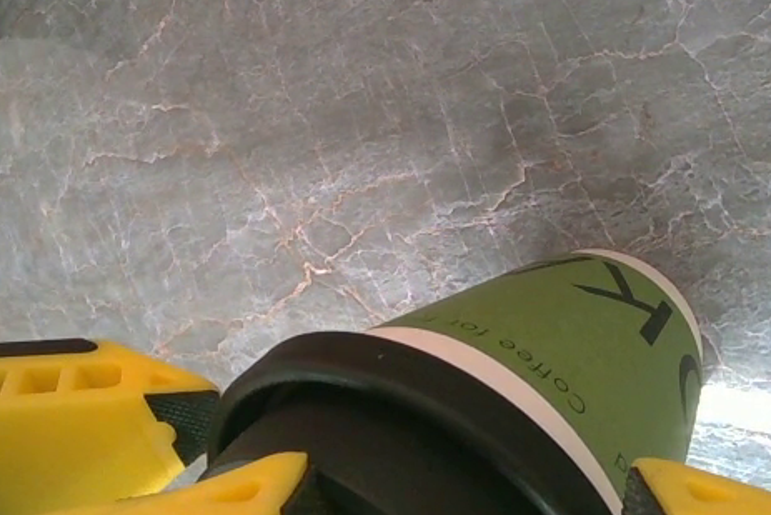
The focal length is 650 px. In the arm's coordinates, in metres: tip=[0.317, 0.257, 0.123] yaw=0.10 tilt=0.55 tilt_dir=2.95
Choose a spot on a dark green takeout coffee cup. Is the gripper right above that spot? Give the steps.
Dark green takeout coffee cup: at (605, 332)
Spot straight below the gripper: (480, 487)
Gap right in the image ≈ -0.002 m
Gap up in the image ≈ 0.001 m
Image right, in the arm's axes = (cos(yaw), sin(yaw)) = (cos(0.10), sin(0.10)) = (0.995, 0.100)
Image up, in the arm's axes = (-sin(yaw), cos(yaw)) = (-0.100, 0.995)
Move = gap right × image right + gap up × image up = -0.002 × (0.995, 0.100) + 0.001 × (-0.100, 0.995) = (-0.002, 0.001) m
Goal = tip + move = (0.317, 0.257) + (-0.002, 0.001) = (0.315, 0.258) m
Distance to move = √((-0.002)² + 0.001²) = 0.002 m
Lined up (within 0.02 m)? 0.002 < 0.02, so yes
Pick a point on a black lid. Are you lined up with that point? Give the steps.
Black lid: at (405, 415)
Spot straight below the gripper: (480, 487)
Gap right in the image ≈ -0.014 m
Gap up in the image ≈ 0.006 m
Image right, in the arm's axes = (cos(yaw), sin(yaw)) = (cos(0.10), sin(0.10)) = (0.995, 0.100)
Image up, in the arm's axes = (-sin(yaw), cos(yaw)) = (-0.100, 0.995)
Move = gap right × image right + gap up × image up = -0.014 × (0.995, 0.100) + 0.006 × (-0.100, 0.995) = (-0.015, 0.005) m
Goal = tip + move = (0.317, 0.257) + (-0.015, 0.005) = (0.302, 0.262) m
Distance to move = √((-0.015)² + 0.005²) = 0.016 m
Lined up (within 0.02 m)? 0.016 < 0.02, so yes
